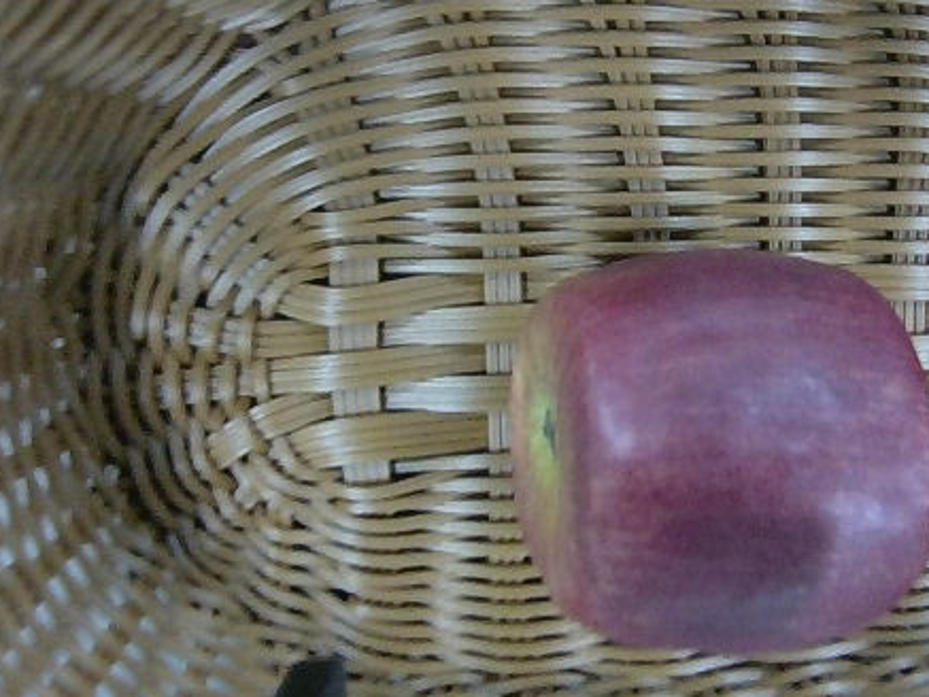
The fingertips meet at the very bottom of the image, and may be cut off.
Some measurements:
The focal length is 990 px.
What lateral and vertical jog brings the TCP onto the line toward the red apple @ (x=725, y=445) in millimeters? 14 mm right, then 37 mm up
